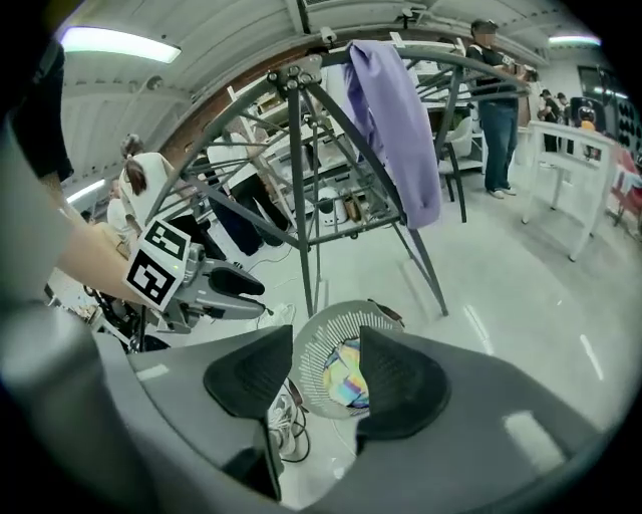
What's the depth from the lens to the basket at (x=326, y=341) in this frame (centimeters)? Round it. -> 54 cm
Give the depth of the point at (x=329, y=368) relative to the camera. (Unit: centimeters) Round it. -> 49 cm
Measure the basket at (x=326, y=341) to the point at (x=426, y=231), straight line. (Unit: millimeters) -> 1064 mm
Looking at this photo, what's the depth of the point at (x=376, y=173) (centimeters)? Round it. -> 26 cm
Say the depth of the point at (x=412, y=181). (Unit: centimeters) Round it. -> 23 cm
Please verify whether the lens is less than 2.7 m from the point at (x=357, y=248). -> Yes
